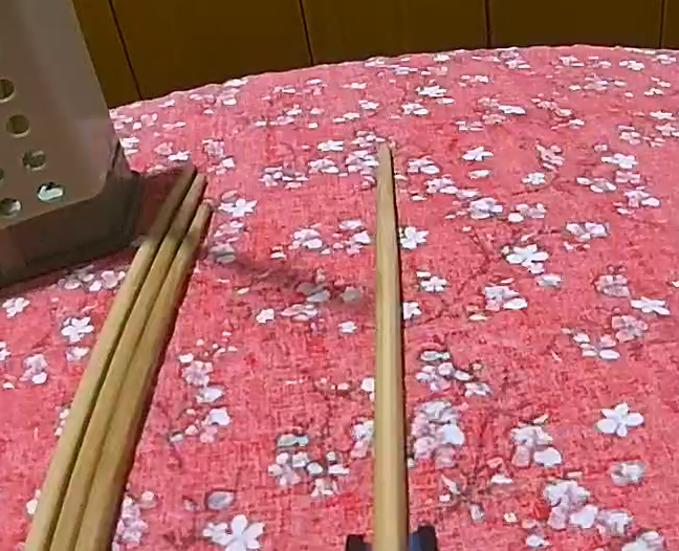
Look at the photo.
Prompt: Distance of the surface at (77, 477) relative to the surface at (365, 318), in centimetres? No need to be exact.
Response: 9 centimetres.

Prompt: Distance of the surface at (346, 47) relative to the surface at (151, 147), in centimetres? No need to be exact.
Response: 111 centimetres.

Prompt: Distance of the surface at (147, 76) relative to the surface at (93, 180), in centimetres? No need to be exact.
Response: 122 centimetres.

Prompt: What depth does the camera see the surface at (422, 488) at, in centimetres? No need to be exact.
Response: 14 centimetres.

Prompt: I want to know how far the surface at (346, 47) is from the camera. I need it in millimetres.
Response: 1321 millimetres.

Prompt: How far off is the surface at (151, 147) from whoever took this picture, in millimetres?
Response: 297 millimetres.

